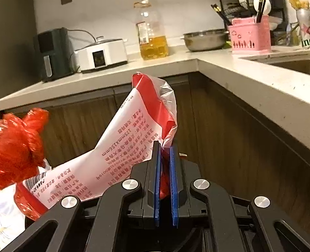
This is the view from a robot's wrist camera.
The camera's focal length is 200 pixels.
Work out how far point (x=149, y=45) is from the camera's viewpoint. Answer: 98.2 cm
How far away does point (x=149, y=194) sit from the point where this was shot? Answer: 8.2 cm
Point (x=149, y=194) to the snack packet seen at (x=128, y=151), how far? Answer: 4.5 cm
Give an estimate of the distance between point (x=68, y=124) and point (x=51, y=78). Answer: 37.9 cm
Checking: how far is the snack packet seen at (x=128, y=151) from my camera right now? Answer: 12.3 cm
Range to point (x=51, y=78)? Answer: 98.2 cm
